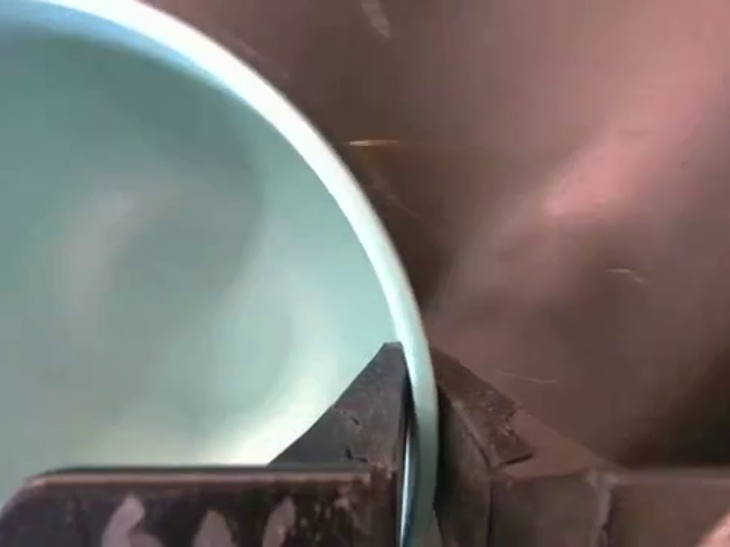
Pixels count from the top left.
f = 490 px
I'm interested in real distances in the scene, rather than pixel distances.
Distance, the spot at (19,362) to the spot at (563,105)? 167 mm
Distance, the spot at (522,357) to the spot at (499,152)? 63 mm
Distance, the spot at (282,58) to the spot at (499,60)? 61 mm
